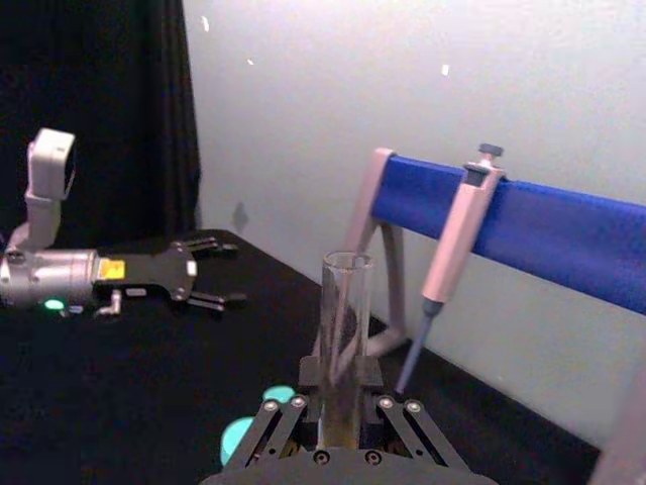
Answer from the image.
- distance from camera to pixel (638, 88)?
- Pixel (638, 88) appears at a camera distance of 335 mm.
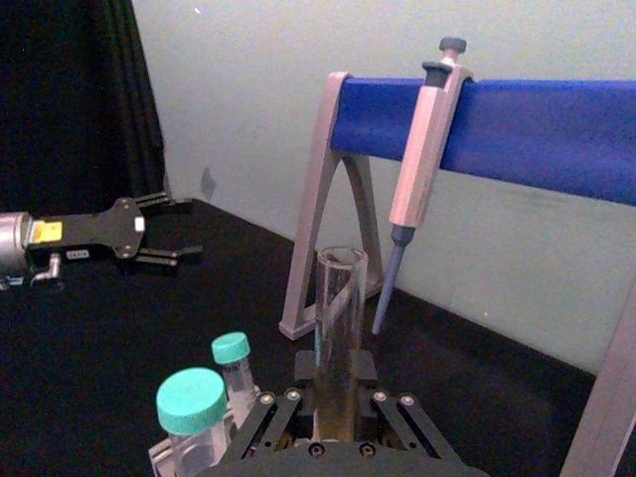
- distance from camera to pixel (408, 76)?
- Pixel (408, 76) appears at a camera distance of 436 mm.
